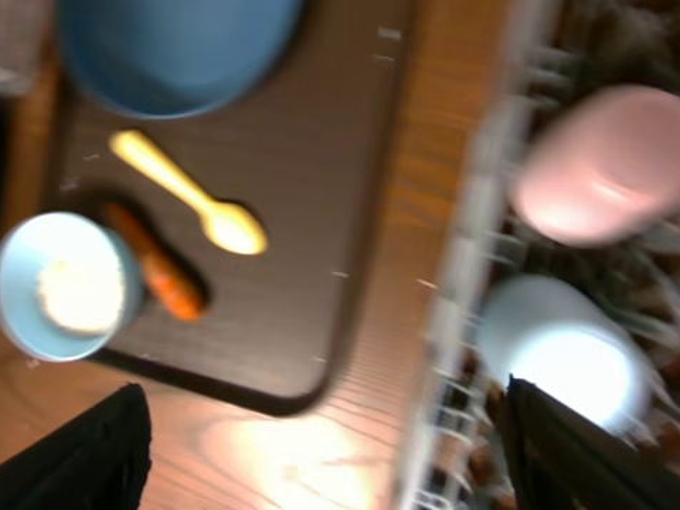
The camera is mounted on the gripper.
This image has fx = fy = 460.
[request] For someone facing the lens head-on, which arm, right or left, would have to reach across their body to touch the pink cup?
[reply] right
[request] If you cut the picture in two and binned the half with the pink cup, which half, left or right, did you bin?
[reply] right
